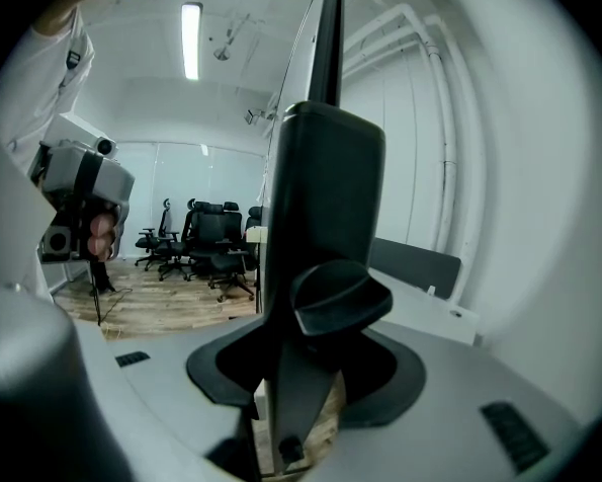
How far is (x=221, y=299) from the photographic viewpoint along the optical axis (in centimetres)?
144.2

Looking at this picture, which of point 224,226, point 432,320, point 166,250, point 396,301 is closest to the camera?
point 432,320

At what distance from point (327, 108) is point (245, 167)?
3.277 m

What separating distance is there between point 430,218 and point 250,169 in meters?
3.057

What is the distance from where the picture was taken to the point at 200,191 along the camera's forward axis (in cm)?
255.6

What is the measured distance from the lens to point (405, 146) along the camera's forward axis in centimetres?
85.5

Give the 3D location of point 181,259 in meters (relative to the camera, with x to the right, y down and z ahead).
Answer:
(-2.047, 0.318, 2.242)

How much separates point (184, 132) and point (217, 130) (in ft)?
2.113

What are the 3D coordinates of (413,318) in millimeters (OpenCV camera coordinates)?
(463, 320, 509)

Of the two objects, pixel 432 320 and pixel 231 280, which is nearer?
pixel 432 320

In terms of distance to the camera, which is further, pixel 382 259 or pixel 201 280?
pixel 201 280

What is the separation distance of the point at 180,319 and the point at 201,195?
2.340 m

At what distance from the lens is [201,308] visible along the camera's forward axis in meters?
1.253

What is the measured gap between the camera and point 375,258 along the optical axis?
1.088 meters

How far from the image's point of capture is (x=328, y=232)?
0.071m

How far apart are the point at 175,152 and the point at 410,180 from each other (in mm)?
3614

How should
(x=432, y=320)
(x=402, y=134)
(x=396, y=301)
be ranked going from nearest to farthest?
(x=432, y=320) → (x=396, y=301) → (x=402, y=134)

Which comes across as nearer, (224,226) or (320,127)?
(320,127)

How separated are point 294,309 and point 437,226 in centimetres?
101.1

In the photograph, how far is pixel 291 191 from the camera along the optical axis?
0.229 ft

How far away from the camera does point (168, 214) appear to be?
233.0 centimetres

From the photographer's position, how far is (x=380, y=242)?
1060mm

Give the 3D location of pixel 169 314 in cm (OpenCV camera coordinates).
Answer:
(-116.3, 64.5, 103.4)
